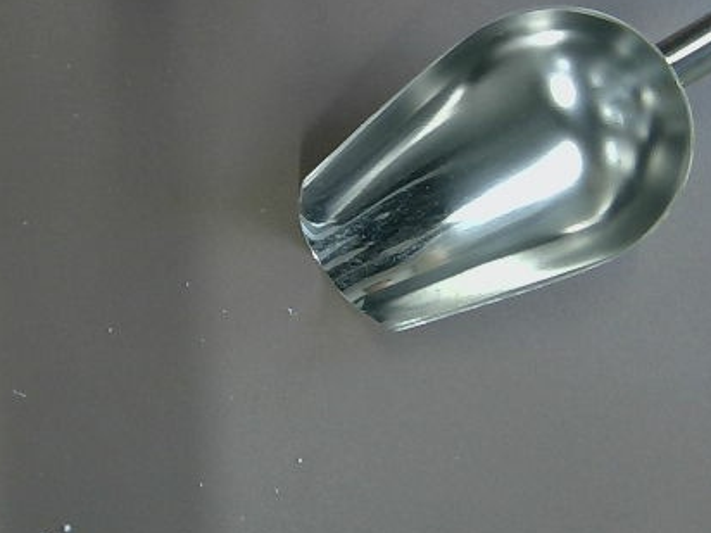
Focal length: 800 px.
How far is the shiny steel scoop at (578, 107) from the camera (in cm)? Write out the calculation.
True span ≈ 9.1 cm
Opposite edges: (544, 8), (627, 248)
Span in the image = √((627 - 544)² + (248 - 8)²) = 254 px
Distance from the camera = focal length · true span / span in the image = 800 · 9.1 / 254 = 28.7 cm
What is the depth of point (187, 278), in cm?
32.9
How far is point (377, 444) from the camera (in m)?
0.33
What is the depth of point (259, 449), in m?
0.33
